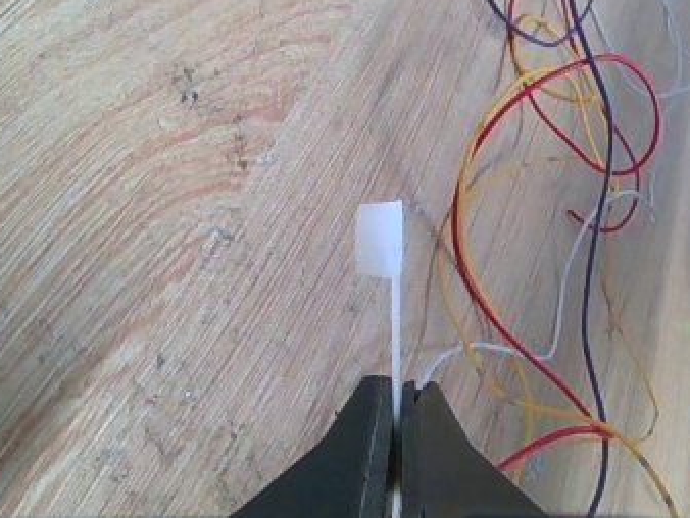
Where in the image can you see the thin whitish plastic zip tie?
(382, 243)

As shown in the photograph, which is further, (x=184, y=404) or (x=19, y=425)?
(x=184, y=404)

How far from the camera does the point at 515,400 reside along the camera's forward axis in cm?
28.6

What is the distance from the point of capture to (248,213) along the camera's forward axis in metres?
0.20

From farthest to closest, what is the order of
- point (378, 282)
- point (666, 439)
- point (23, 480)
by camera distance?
point (666, 439) → point (378, 282) → point (23, 480)

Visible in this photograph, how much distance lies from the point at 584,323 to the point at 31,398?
249 mm

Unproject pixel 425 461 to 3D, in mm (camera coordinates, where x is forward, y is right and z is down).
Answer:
(96, 10, 25)

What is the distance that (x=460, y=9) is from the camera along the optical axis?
30.0 centimetres

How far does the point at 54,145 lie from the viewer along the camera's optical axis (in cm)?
16.3

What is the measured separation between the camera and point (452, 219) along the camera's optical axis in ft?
0.89

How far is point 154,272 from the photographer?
0.18m

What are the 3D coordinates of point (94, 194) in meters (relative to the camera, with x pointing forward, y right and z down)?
(0.169, -0.051, -0.013)

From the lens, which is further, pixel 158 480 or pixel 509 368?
pixel 509 368

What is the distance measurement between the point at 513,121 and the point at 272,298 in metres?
0.16

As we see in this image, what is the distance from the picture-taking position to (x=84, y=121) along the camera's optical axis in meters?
0.17

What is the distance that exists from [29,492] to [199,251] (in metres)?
0.07

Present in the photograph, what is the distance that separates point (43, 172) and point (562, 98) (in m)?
0.26

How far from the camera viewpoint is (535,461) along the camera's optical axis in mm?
289
